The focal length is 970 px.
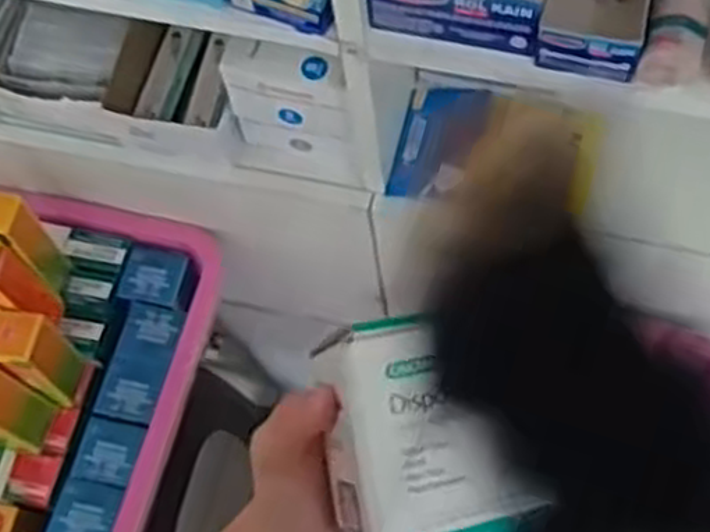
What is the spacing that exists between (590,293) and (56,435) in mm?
708

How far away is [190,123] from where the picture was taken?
895 mm

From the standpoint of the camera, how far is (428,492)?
1.116 ft

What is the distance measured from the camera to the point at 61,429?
3.073 ft

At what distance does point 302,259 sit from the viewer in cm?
99.6

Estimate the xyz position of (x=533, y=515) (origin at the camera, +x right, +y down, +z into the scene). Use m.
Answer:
(0.063, 0.088, 0.339)

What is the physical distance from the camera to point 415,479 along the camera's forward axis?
34.0 cm

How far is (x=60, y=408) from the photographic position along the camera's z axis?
93.6 cm

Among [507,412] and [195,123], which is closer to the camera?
[507,412]

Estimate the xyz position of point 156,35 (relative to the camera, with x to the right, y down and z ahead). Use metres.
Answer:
(-0.181, -0.214, 0.934)

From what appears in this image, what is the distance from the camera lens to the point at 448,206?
336 mm

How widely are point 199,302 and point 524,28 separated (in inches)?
17.83

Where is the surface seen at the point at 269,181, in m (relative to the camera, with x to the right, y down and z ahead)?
(-0.078, -0.079, 0.928)

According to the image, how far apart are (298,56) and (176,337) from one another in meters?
0.33

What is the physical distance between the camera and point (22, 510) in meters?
0.93

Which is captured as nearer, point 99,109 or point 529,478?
point 529,478

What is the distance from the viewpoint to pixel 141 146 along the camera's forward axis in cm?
88.0

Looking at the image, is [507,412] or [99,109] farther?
[99,109]

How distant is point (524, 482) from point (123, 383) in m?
0.67

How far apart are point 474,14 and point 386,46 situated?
0.249ft

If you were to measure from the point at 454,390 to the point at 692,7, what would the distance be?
412 millimetres
